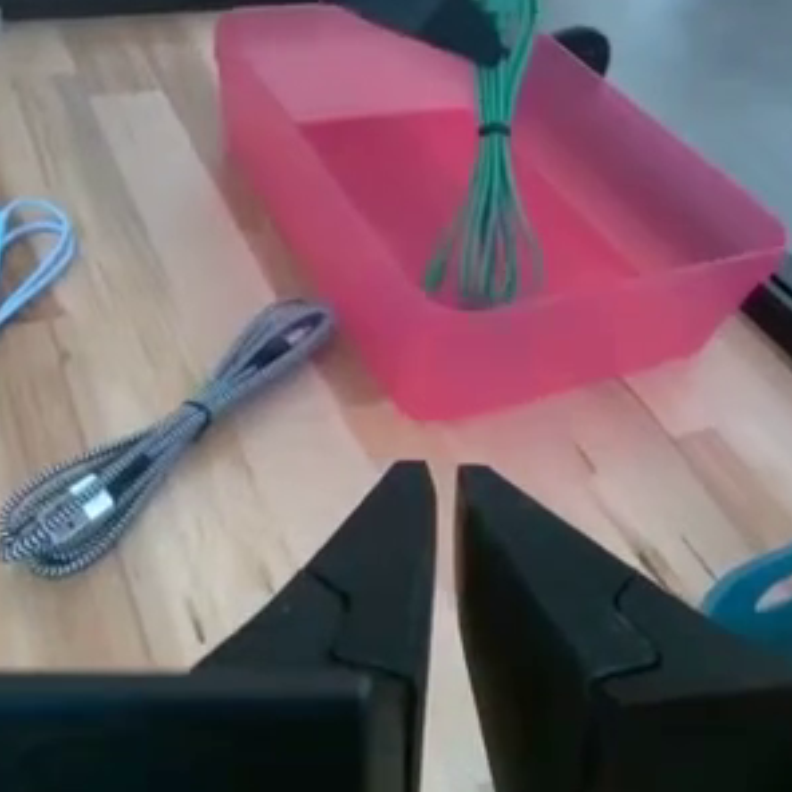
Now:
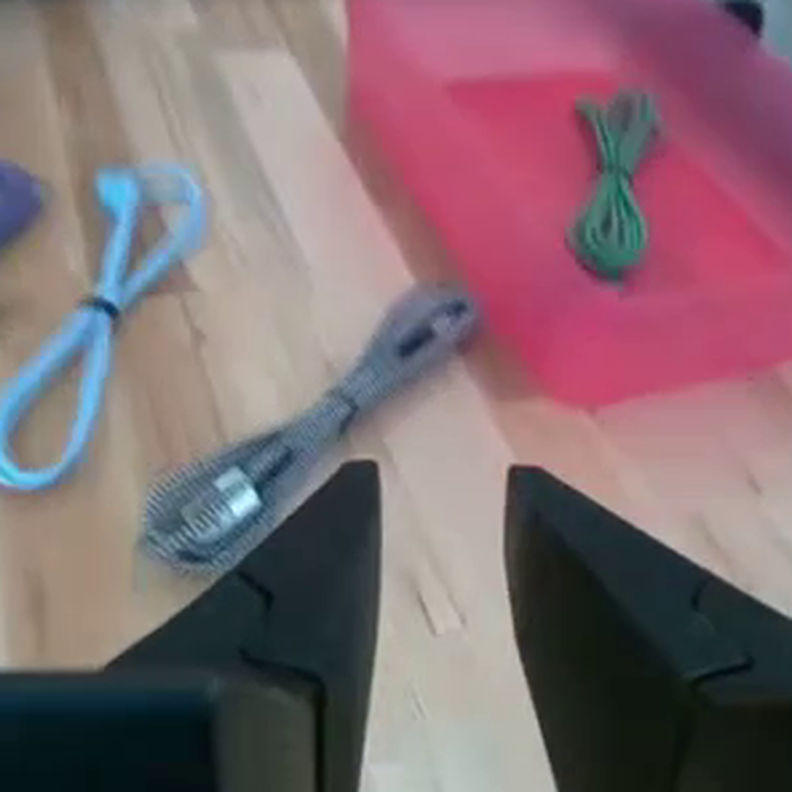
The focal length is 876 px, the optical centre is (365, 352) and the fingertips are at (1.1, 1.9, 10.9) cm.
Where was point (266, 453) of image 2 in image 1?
[122, 460]
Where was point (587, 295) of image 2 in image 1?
[436, 308]
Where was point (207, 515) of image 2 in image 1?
[62, 519]
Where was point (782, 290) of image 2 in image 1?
[625, 298]
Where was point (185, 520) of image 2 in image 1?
[41, 525]
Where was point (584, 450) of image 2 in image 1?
[429, 443]
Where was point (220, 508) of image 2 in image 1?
[74, 513]
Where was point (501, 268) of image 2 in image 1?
[354, 286]
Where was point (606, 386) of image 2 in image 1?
[452, 388]
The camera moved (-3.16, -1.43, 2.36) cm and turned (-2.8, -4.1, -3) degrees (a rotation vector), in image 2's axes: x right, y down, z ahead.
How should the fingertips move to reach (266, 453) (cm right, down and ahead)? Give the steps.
Same point in image 1: (122, 460)
Lens distortion: small
With the camera's turn undone = (122, 460) rotated by (2.8, 4.1, 3) degrees = (185, 404)
Disparity in x = 185 - 266 = -81 px
Pixels from centre = 185 - 365 = -180 px
Depth = (focal length · move right - pixels from centre · move ahead) / disparity = (876 · (-3.16) - (-180) · 2.36) / (-81) = (-2768.16 - (-424.8)) / (-81) = -2343.36 / (-81) = 28.9 cm
Right of the camera = (x - centre x) · depth / focal length = (266 - 365) · 28.9 / 876 = -3.3 cm
Down from the camera = (y - centre y) · depth / focal length = (453 - 352) · 28.9 / 876 = 3.3 cm
From the fingertips = (right, down, depth) - fingertips = (-3.3, 3.3, 28.9) - (1.1, 1.9, 10.9) = (-4.4, 1.4, 18.0) cm
Between the fingers? no
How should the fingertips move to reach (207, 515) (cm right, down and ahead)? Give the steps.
Same point in image 1: (62, 519)
Lens distortion: small
With the camera's turn undone = (62, 519) rotated by (2.8, 4.1, 3) degrees = (126, 458)
Disparity in x = 126 - 207 = -81 px
Pixels from centre = 126 - 365 = -239 px
Depth = (focal length · move right - pixels from centre · move ahead) / disparity = (876 · (-3.16) - (-239) · 2.36) / (-81) = (-2768.16 - (-564.04)) / (-81) = -2204.12 / (-81) = 27.2 cm
Right of the camera = (x - centre x) · depth / focal length = (207 - 365) · 27.2 / 876 = -4.9 cm
Down from the camera = (y - centre y) · depth / focal length = (515 - 352) · 27.2 / 876 = 5.1 cm
From the fingertips = (right, down, depth) - fingertips = (-4.9, 5.1, 27.2) - (1.1, 1.9, 10.9) = (-6.0, 3.2, 16.3) cm
Between the fingers? no
